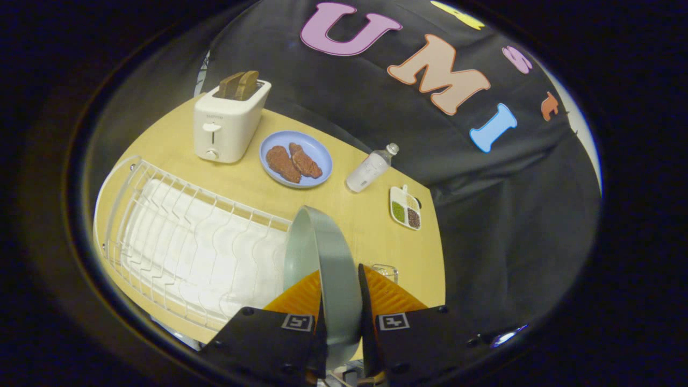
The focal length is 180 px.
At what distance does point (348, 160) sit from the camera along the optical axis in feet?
1.96

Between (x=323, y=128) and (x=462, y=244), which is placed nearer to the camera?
(x=323, y=128)

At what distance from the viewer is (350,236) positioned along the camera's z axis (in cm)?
43.8

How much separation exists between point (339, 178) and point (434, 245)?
483mm

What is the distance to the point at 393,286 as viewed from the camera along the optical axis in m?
0.10

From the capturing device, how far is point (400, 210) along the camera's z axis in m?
0.59

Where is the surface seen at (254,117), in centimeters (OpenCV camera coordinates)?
(-21.9, -22.0, 32.1)

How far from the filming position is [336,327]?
67mm

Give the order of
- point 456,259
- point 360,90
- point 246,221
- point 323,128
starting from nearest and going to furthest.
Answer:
point 246,221
point 360,90
point 323,128
point 456,259

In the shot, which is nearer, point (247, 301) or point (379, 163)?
point (247, 301)

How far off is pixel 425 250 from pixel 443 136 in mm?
569

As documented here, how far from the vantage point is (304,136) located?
50.0cm

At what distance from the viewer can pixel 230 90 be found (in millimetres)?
224

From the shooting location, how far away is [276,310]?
0.236 feet

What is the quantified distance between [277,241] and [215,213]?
0.14 m

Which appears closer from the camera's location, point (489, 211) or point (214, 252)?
point (214, 252)

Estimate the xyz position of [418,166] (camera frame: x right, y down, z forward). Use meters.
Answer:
(0.350, -0.196, 0.822)

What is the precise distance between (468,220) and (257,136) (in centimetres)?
117.8

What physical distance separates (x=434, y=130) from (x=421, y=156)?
0.540 ft

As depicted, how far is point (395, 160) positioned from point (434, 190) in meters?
0.31

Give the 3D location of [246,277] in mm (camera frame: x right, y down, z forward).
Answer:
(-184, 158, 249)

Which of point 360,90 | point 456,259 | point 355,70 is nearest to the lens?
point 355,70

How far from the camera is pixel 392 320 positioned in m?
0.06
